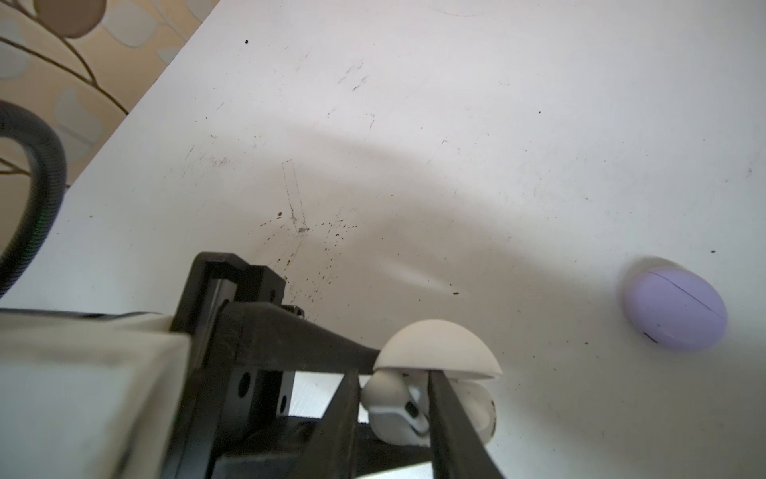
The left-right offset of the white charging case at (x=435, y=346) with respect to the end effector is 0.016 m to the right.
In the eye-in-hand camera, the up/down gap between the gripper's aim and the white charging case at (x=435, y=346) is 0.012 m up.
Along the tool axis, the white charging case at (x=435, y=346) sits beyond the tool tip by 0.006 m.
Horizontally, the closed lavender case at (x=675, y=310) is offset from the gripper to the right.
To be level with the closed lavender case at (x=675, y=310), the gripper must still advance 0.070 m.
From the end effector fingertips to the white earbud it is 0.003 m.
